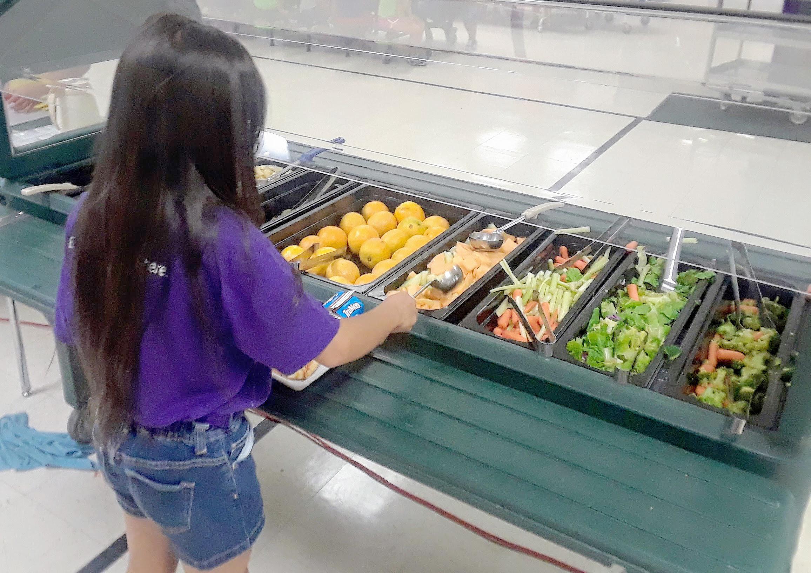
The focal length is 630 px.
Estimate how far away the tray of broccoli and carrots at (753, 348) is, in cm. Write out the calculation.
Edge pixels: (787, 294), (746, 421)
True size ≈ 24.9 cm
Size in pixels = √((787 - 746)² + (421 - 294)²) = 133 px
Depth = focal length · true size / size in pixels = 630 · 24.9 / 133 = 117.9 cm
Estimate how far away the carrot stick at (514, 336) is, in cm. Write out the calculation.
Edge pixels: (501, 334), (527, 340)
True size ≈ 5.5 cm
Size in pixels = √((527 - 501)² + (340 - 334)²) = 27 px
Depth = focal length · true size / size in pixels = 630 · 5.5 / 27 = 128.3 cm
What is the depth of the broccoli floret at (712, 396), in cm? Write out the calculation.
Edge pixels: (699, 395), (727, 404)
True size ≈ 5.2 cm
Size in pixels = √((727 - 699)² + (404 - 395)²) = 29 px
Depth = focal length · true size / size in pixels = 630 · 5.2 / 29 = 113.0 cm
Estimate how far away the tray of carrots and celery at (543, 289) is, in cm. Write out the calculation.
Edge pixels: (494, 334), (610, 249)
True size ≈ 31.2 cm
Size in pixels = √((610 - 494)² + (334 - 249)²) = 144 px
Depth = focal length · true size / size in pixels = 630 · 31.2 / 144 = 136.5 cm
